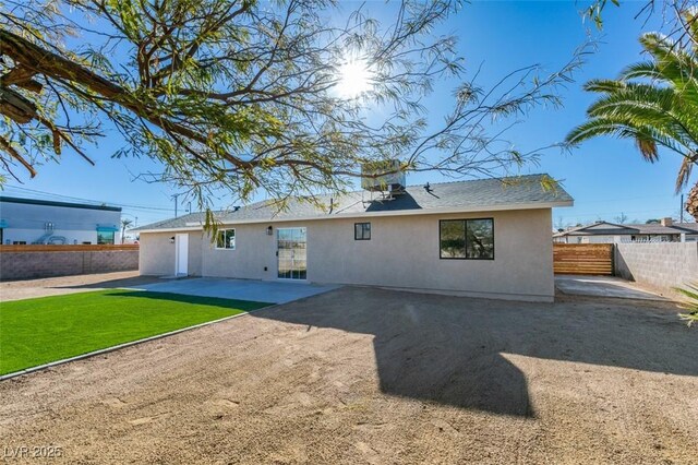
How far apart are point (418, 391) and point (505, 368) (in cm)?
149

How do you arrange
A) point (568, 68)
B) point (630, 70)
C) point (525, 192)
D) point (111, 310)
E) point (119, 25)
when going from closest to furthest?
point (119, 25) → point (568, 68) → point (630, 70) → point (111, 310) → point (525, 192)

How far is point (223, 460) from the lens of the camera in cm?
252

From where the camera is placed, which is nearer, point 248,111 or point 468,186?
point 248,111

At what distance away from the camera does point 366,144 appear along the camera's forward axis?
279cm

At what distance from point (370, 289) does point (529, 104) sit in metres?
9.23

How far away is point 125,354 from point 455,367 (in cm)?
505

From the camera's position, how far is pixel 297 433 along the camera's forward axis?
287 cm

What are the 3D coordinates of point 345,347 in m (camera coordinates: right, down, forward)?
(-0.06, 1.95, 5.26)

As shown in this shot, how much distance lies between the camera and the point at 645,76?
6562mm

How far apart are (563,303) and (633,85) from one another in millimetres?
5575

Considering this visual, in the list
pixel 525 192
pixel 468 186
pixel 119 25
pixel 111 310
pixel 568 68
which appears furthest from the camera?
pixel 468 186

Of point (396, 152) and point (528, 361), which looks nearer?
point (396, 152)

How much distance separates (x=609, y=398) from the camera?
346 centimetres

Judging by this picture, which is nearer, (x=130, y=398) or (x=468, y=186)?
(x=130, y=398)

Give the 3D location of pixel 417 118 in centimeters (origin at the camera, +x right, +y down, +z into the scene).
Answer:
(62, -103, 280)

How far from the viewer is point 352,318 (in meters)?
7.27

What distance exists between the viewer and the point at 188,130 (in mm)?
1998

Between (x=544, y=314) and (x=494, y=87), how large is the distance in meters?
7.03

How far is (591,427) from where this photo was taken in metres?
2.93

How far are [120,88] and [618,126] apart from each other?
383 inches

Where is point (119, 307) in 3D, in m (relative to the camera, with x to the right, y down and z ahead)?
(-6.19, 2.02, 8.37)

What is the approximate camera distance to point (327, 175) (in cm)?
270
